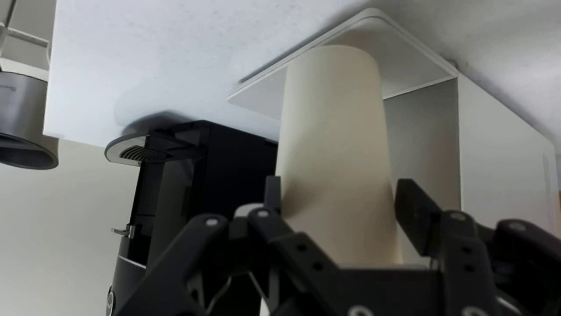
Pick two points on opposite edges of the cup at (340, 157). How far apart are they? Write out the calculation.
Physical size ≈ 6.3 cm
Endpoints: (276, 164), (388, 152)
Apparent size = √((388 - 276)² + (164 - 152)²) = 113 px
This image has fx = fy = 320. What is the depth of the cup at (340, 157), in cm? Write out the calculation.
Distance = focal length · physical size / apparent size = 320 · 6.3 / 113 = 17.8 cm
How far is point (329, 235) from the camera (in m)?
0.149
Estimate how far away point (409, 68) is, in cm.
23.2
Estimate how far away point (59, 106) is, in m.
0.460
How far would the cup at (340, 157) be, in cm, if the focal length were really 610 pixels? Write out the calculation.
Distance = focal length · physical size / apparent size = 610 · 6.3 / 113 = 34.0 cm
